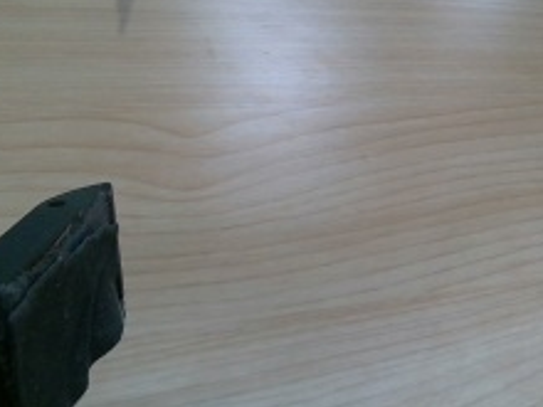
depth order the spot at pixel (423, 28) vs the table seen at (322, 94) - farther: spot at pixel (423, 28)
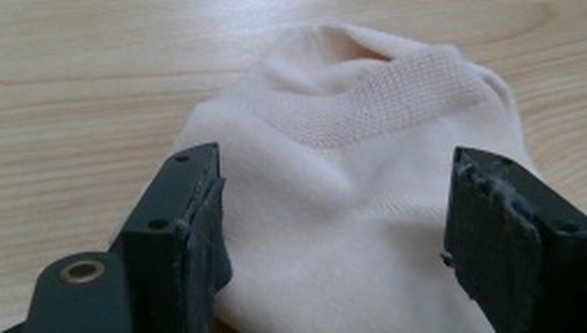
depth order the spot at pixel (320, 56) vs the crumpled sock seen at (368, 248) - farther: spot at pixel (320, 56)
